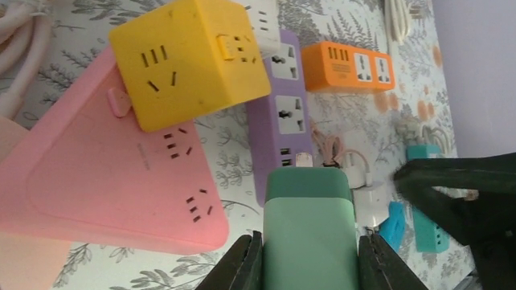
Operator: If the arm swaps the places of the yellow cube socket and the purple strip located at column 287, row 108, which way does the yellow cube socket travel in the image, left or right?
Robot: right
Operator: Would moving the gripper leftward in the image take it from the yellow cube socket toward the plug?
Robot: no
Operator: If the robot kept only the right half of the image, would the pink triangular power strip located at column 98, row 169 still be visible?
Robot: no
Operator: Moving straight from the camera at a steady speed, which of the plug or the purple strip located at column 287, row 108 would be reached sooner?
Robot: the plug
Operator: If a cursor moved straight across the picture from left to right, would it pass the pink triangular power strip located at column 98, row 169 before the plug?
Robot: yes
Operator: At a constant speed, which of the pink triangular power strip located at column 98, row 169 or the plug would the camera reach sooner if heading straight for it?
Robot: the plug
